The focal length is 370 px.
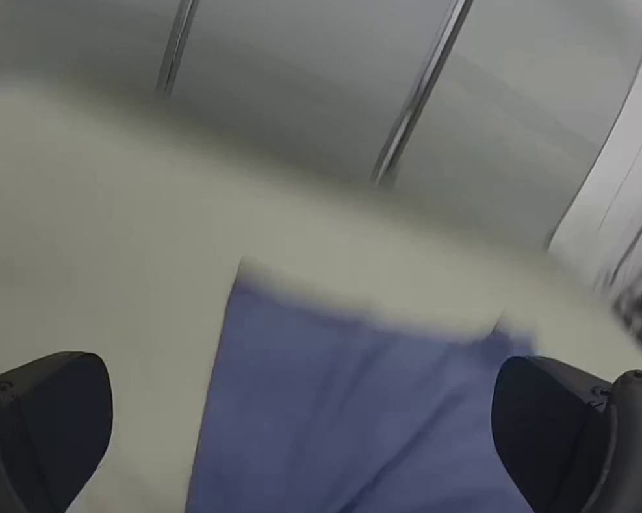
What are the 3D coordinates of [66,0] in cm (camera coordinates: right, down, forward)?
(-104.4, -98.5, 99.6)

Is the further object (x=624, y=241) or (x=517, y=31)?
(x=624, y=241)

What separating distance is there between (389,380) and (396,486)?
0.530 feet

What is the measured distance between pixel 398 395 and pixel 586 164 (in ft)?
6.43

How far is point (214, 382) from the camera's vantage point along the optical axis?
40.2cm

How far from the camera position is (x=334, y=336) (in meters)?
0.55

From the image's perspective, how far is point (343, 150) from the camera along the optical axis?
5.032 ft

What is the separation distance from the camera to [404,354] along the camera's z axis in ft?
1.89

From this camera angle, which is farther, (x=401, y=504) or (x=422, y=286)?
(x=422, y=286)

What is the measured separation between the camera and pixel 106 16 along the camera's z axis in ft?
3.52

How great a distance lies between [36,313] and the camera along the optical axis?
1.111 ft

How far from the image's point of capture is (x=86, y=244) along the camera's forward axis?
0.45 metres

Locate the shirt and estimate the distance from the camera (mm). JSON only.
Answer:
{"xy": [349, 445], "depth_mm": 411}

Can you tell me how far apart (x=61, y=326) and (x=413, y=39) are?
1.49m

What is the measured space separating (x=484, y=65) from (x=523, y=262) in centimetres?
85.8

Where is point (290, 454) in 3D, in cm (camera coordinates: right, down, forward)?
(-3.0, 22.0, 37.4)

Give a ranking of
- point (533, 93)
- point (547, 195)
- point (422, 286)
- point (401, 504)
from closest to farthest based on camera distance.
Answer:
point (401, 504)
point (422, 286)
point (533, 93)
point (547, 195)

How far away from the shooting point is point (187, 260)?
52.8 cm
